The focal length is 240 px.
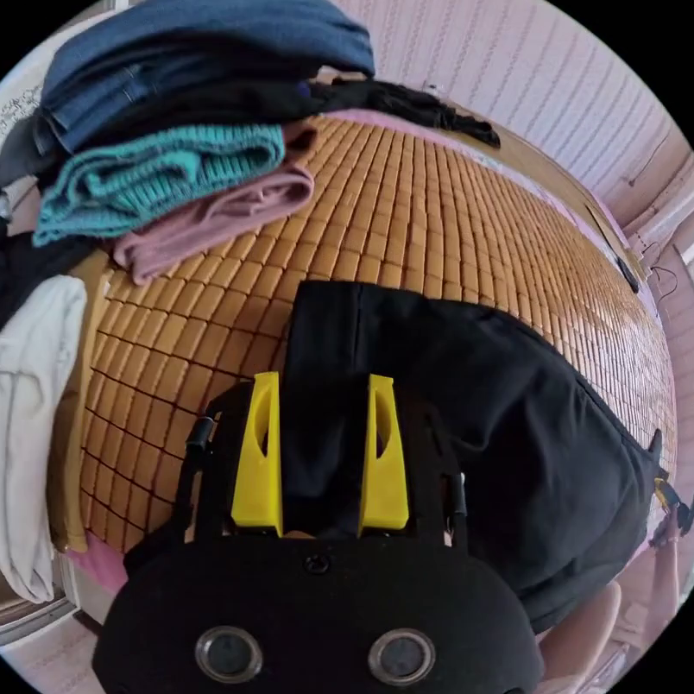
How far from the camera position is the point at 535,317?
27.4 cm

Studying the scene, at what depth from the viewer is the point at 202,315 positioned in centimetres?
19.8

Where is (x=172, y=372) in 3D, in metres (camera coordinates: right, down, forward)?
(-0.148, 0.019, 0.173)

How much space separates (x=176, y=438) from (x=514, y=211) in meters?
0.638

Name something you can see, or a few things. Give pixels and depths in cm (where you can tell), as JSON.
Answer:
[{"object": "black long pants", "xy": [461, 433]}, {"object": "bamboo mat", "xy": [444, 209], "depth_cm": 31.8}]

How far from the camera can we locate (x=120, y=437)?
14.3 cm

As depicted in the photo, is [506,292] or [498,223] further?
[498,223]

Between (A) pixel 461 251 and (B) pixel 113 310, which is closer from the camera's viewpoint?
(B) pixel 113 310

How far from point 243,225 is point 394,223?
17.6 cm

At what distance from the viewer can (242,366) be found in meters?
0.185

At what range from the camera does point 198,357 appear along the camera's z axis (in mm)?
182

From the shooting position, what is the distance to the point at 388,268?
0.250m

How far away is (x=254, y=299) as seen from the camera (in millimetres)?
213

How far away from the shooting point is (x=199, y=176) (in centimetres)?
15.1

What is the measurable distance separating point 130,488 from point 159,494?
32mm

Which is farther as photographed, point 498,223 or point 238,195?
point 498,223

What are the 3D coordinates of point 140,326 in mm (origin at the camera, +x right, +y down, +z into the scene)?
(-201, -26, 184)

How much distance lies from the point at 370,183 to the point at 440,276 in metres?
0.183
